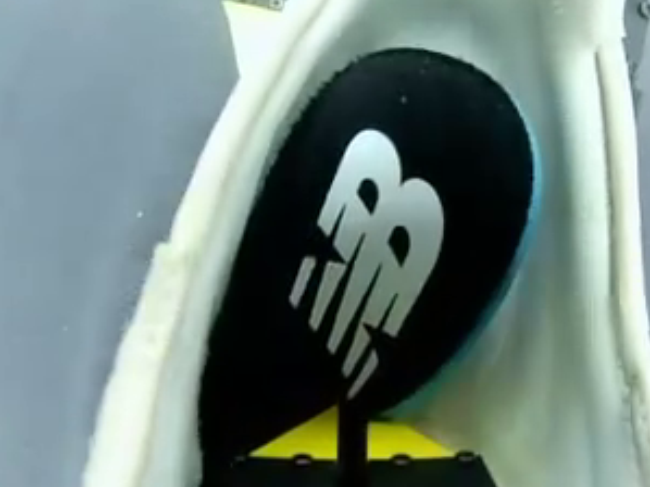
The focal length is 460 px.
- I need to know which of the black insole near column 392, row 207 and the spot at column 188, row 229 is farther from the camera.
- The black insole near column 392, row 207, I'd say.
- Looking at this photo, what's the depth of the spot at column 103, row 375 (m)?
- Somewhere near 0.134 meters.
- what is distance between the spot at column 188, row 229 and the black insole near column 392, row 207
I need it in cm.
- They're about 5.0 centimeters apart.
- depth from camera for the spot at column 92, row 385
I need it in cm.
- I'd estimate 13.3 centimeters.
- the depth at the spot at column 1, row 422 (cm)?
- It's 12.7 centimeters away.
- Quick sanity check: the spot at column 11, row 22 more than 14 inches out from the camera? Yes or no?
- no
